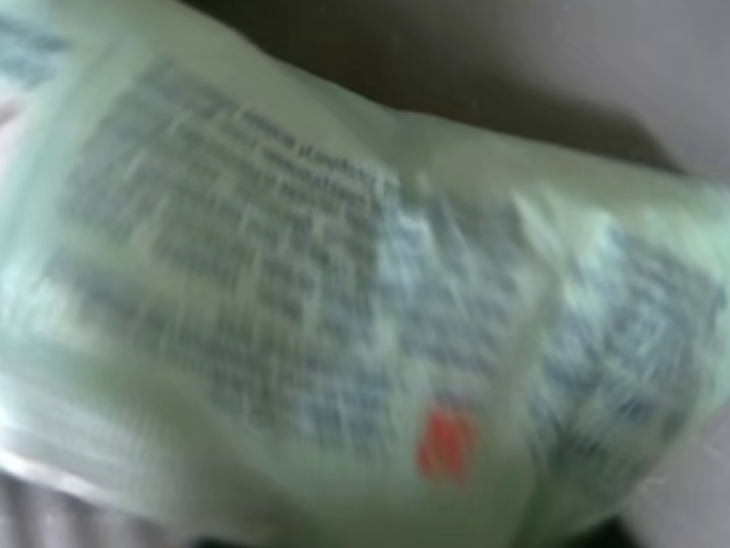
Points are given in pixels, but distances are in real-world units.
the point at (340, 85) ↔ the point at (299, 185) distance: 1.1 inches
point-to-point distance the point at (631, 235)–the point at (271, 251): 2.2 inches
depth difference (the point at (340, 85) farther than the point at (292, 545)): 1.5 inches
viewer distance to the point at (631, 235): 3.6 inches
